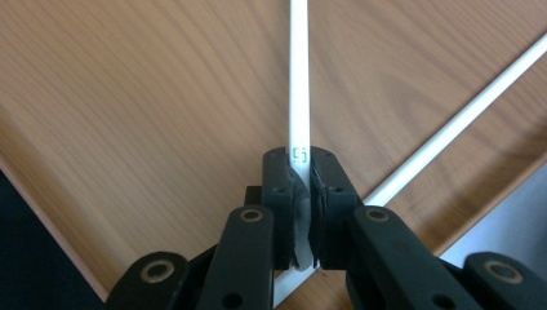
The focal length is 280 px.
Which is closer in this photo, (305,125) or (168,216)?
(305,125)

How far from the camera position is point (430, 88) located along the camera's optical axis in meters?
0.12

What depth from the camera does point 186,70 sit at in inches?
4.73

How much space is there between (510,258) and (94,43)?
159 mm

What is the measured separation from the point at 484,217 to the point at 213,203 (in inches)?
4.49

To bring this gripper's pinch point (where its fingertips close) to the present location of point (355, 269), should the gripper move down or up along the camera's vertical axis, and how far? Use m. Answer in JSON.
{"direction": "down", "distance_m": 0.022}

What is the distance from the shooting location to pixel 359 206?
75 mm

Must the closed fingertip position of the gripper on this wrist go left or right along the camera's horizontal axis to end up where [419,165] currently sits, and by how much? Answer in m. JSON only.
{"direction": "right", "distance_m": 0.050}

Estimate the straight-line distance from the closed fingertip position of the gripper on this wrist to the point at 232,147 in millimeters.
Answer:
28

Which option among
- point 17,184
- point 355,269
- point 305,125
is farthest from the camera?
point 17,184

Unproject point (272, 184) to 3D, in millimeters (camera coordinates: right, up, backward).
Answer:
(0, -8, -78)

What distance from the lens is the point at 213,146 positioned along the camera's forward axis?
0.12 m

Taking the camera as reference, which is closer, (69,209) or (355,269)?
(355,269)

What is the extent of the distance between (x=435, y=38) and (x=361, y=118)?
4.7 cm

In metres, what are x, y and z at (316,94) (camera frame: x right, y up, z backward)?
(0.018, 0.025, -0.118)

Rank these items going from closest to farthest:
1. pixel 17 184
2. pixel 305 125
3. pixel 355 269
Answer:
pixel 355 269 < pixel 305 125 < pixel 17 184

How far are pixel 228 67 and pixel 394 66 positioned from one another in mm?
70

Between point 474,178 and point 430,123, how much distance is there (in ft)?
0.10

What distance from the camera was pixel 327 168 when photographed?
0.275 feet

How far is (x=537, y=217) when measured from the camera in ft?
0.39

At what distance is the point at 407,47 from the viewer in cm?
11.9

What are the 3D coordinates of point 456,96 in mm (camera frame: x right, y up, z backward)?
(77, 25, -117)

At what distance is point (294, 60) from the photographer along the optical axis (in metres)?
0.11

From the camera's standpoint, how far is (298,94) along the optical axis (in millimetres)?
102

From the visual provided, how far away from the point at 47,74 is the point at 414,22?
161 millimetres

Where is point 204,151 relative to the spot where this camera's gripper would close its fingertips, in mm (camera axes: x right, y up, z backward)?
(-38, 8, -6)

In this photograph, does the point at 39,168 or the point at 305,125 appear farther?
the point at 39,168
